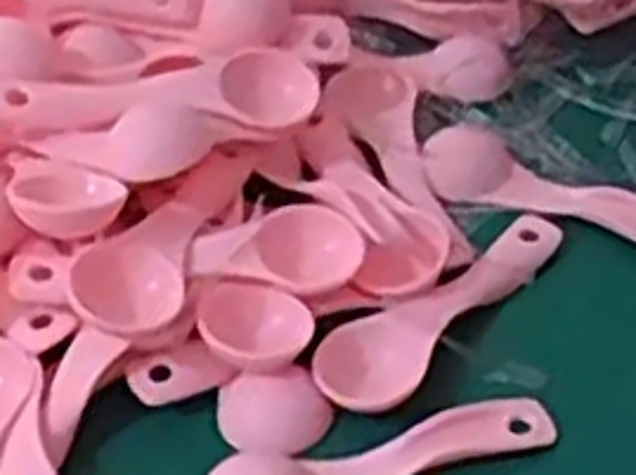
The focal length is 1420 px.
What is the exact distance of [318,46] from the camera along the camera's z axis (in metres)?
0.547

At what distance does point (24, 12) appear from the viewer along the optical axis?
518 mm

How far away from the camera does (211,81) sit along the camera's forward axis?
1.646 ft

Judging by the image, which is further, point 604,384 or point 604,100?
point 604,100

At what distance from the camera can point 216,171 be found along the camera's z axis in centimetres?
50.6

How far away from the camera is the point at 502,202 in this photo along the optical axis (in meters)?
0.522

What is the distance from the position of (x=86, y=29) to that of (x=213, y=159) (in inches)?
3.22

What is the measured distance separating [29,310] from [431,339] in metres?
0.129

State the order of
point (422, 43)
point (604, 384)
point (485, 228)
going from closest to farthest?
point (604, 384) → point (485, 228) → point (422, 43)

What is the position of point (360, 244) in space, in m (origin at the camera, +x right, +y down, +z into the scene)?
(0.014, 0.002, 0.465)

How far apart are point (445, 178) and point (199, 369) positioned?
0.128m

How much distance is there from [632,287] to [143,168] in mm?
169

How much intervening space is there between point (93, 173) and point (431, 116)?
14.9cm

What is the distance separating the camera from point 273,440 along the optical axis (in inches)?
17.42

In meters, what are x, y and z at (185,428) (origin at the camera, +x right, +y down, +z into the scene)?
(-0.042, 0.061, 0.454)

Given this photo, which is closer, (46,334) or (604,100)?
(46,334)

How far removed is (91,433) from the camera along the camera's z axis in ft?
1.475

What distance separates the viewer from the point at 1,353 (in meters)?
0.461

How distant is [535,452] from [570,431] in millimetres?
14

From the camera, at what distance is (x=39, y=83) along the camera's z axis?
499 millimetres

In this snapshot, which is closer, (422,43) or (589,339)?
(589,339)

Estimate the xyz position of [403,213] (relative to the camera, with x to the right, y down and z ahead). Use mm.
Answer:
(29, -8, 484)

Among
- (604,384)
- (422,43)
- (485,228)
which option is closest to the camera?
(604,384)
